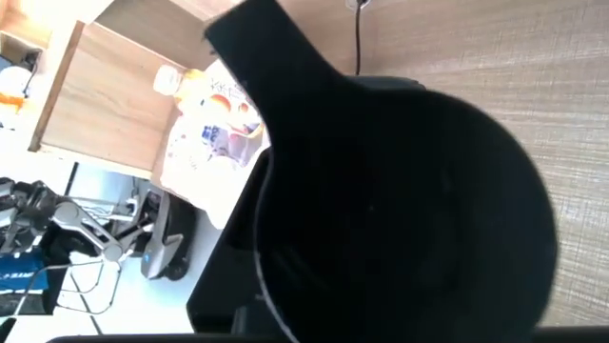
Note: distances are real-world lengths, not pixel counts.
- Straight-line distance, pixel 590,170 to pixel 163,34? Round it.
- Approximately 0.89 m.
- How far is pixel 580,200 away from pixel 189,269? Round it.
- I'd say 1.98 m.
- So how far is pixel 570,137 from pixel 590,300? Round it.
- ~0.12 m
